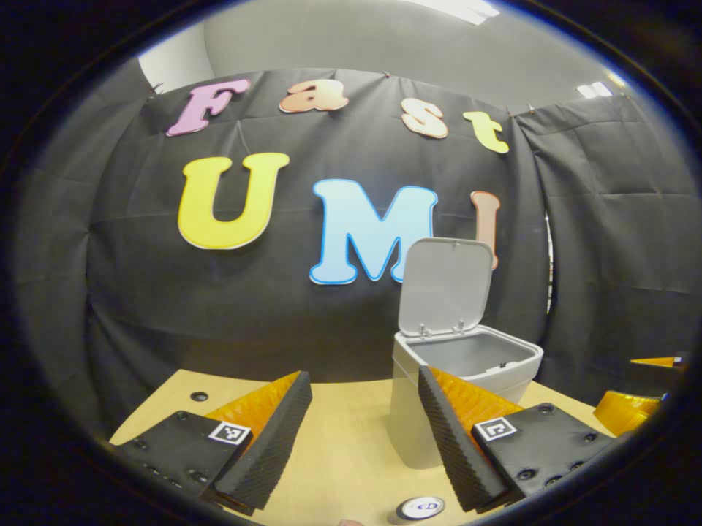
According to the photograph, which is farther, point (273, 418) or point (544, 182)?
point (544, 182)

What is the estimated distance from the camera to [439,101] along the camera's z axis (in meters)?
0.783

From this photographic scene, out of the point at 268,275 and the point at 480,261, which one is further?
the point at 268,275

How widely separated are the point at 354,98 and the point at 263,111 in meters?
0.348

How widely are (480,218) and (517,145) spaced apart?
716 mm

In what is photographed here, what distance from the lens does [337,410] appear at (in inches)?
19.93

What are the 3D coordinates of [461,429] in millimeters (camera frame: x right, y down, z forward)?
(44, 76, 63)

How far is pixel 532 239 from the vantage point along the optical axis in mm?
854

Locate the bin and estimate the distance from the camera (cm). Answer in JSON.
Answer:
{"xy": [458, 368], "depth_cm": 43.2}

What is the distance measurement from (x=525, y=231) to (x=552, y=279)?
31.8cm

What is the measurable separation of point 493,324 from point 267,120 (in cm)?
122.7

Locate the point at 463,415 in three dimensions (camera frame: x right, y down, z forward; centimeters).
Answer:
(5.0, 7.7, 7.4)

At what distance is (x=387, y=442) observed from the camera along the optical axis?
14.62 inches

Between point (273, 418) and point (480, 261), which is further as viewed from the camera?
point (480, 261)

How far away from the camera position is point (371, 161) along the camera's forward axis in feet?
2.311

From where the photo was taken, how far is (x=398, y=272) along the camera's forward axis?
2.277 feet

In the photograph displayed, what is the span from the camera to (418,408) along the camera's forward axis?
0.282 m

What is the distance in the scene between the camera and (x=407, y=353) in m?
0.342
